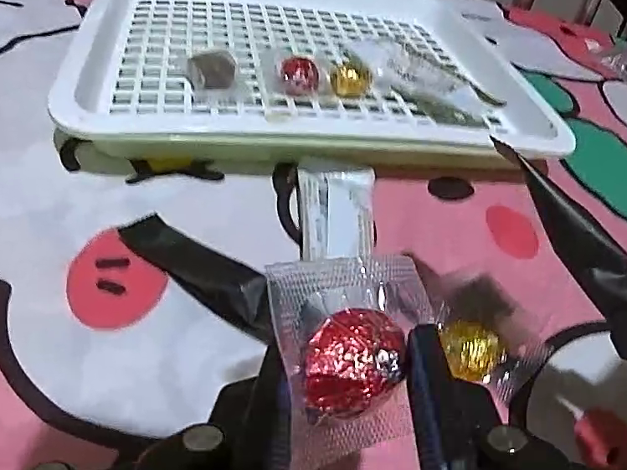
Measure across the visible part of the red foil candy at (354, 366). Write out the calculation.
Actual size ≈ 2.5 cm
Edges: (354, 308), (354, 415)
Size in the image = 415 - 308 = 107 px
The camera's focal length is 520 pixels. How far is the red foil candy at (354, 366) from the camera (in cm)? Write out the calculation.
Depth = focal length × actual size / size in the image = 520 × 2.5 / 107 = 12.1 cm
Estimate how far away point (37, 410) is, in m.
0.147
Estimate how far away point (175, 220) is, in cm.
23.0
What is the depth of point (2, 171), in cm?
21.7
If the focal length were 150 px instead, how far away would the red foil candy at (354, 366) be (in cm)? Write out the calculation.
Depth = focal length × actual size / size in the image = 150 × 2.5 / 107 = 3.5 cm
